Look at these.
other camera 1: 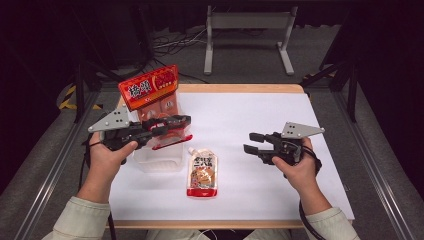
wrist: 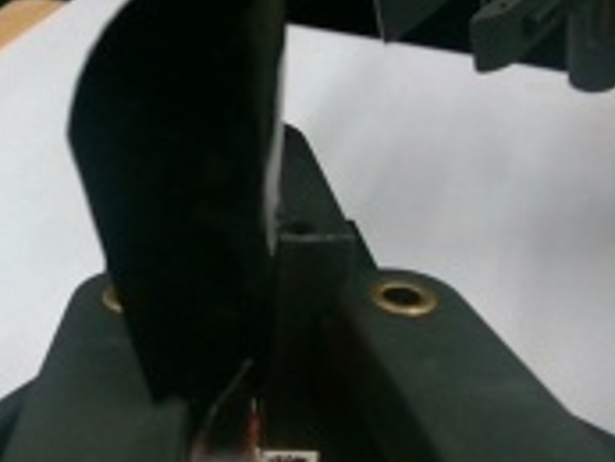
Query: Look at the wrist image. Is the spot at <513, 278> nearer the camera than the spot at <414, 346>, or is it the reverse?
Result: the spot at <414, 346>
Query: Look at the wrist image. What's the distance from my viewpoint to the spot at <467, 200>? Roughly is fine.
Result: 49 cm
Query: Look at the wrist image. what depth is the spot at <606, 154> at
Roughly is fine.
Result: 54 cm
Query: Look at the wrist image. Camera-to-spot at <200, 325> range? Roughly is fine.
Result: 7 cm
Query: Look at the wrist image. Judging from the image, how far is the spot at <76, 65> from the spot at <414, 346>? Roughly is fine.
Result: 56 cm
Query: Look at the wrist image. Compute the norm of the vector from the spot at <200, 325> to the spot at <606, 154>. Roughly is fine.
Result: 51 cm
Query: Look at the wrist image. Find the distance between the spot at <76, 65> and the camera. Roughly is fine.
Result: 58 cm
